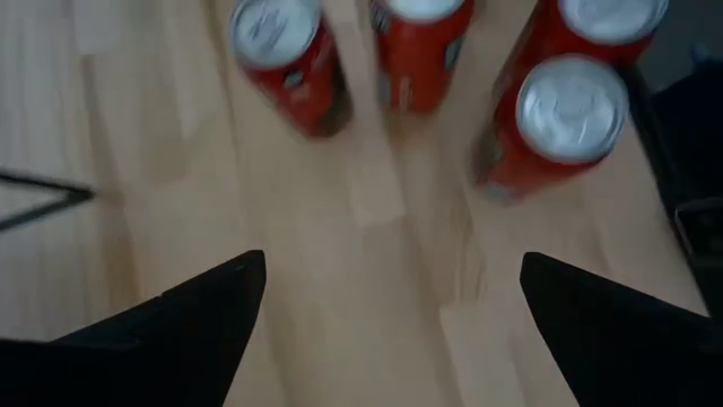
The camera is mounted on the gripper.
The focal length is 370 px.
Please work out how wide the red cola can at [550, 135] is. (in inches) Reply in plain English.

That'd be about 2 in.

Find the distance between the red cola can at [550, 135] and the camera. (in inches) Reply in plain English.

Looks like 7 in.

Where along the depth axis is the placed can at [282, 40], counting from the camera (inches)? Reply in plain English.

Close to 8 in.

